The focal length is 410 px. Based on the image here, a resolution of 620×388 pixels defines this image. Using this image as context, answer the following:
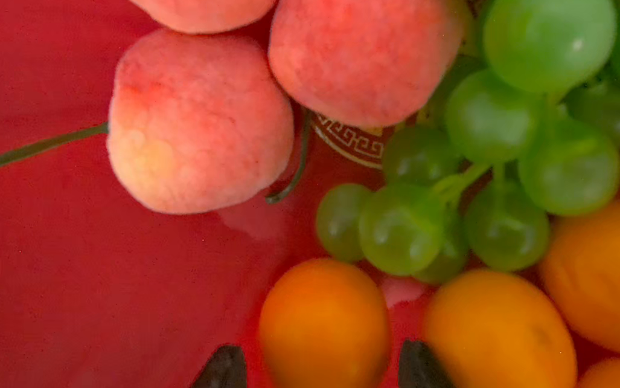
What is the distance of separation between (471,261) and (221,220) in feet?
0.234

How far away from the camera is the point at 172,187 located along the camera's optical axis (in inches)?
3.48

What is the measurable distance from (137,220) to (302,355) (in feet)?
0.188

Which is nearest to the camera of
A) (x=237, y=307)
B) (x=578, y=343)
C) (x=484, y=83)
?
(x=484, y=83)

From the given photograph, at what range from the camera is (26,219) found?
0.103 m

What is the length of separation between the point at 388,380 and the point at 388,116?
0.235 feet

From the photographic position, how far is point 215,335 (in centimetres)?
11.7

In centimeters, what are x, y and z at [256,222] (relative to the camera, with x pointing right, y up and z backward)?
(-1.6, -0.7, -12.5)

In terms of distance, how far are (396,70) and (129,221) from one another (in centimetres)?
8.4

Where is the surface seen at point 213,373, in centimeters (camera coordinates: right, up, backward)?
(-1.9, -3.3, -8.9)

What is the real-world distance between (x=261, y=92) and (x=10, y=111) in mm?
63

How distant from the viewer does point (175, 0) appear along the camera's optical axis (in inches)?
2.89

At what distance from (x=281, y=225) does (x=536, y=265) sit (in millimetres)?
68

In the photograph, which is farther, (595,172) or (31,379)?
(31,379)

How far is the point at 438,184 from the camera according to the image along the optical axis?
3.69 inches

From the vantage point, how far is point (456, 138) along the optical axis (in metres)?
0.083

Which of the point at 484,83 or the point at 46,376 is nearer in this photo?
the point at 484,83

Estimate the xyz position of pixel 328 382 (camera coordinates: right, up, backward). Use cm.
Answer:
(0.4, -3.9, -9.8)

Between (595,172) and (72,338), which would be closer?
(595,172)

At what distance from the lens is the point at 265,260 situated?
0.125 m

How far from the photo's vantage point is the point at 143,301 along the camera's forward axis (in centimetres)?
11.5

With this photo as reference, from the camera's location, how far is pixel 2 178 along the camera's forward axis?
9.9 centimetres

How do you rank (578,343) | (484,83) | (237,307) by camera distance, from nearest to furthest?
(484,83) < (578,343) < (237,307)
